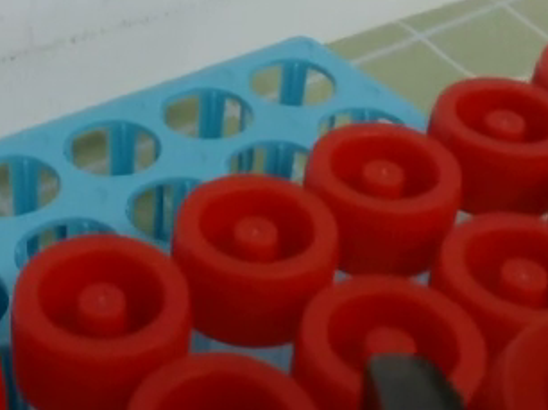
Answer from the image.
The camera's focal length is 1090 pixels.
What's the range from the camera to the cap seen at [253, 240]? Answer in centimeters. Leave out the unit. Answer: 18.1
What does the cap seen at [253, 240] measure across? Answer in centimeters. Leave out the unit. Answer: 2.5
